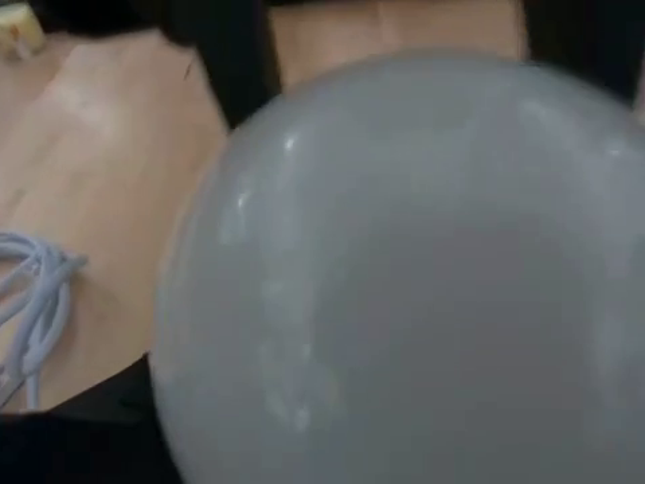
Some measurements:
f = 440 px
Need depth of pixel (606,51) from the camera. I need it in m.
approximately 0.080 m
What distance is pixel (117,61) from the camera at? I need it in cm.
approximately 39.3 cm
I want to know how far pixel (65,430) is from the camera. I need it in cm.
approximately 4.1 cm
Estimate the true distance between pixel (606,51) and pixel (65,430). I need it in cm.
approximately 10.0 cm
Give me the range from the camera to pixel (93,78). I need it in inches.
approximately 14.8 in
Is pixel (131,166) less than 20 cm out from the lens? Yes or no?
no
